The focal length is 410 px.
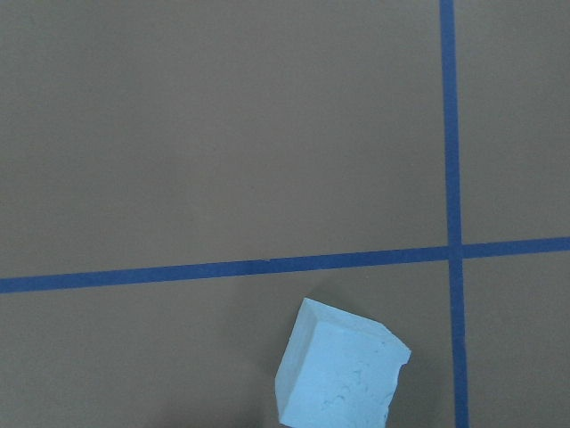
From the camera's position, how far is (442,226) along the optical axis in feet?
0.95

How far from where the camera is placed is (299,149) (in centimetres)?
28.3

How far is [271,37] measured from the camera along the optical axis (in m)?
0.28

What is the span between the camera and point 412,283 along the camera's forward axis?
0.29 metres

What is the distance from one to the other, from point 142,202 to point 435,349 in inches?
8.97

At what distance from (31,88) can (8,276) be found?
0.13 metres

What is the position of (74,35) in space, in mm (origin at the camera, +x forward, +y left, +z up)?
(272, 139, 119)

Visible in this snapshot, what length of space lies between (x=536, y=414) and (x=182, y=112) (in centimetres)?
33.2

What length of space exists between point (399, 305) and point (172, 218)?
0.17 meters

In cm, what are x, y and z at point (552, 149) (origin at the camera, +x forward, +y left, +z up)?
(29.3, -19.0, 4.7)

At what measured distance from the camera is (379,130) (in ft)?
0.94

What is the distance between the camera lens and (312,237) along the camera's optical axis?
28.6 cm

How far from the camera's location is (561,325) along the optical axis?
0.979ft

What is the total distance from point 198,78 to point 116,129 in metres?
0.07

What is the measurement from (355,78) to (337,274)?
0.445ft

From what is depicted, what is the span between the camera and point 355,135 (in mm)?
285

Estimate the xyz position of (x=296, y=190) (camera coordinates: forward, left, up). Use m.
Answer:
(0.284, -0.008, 0.017)

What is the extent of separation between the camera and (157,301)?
282 mm
